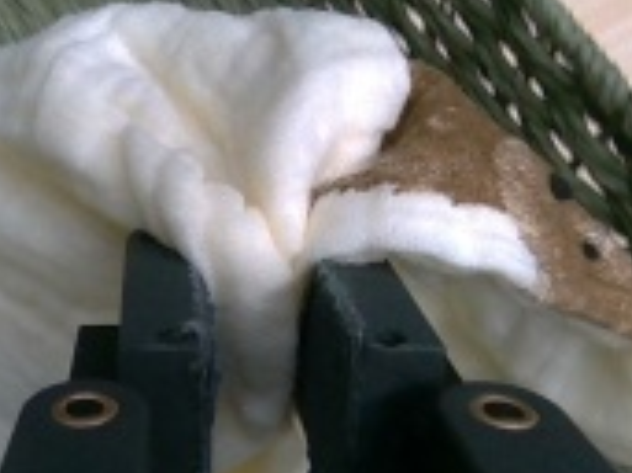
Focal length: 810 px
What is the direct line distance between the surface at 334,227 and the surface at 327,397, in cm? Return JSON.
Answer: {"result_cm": 2.1}
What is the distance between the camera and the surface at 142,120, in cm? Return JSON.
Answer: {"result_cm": 10.3}
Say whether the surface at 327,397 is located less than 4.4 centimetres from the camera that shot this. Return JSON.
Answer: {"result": false}
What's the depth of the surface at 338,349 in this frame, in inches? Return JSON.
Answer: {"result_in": 3.2}
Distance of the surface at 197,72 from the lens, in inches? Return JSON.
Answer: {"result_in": 4.3}
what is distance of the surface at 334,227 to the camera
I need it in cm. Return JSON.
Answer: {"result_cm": 9.6}
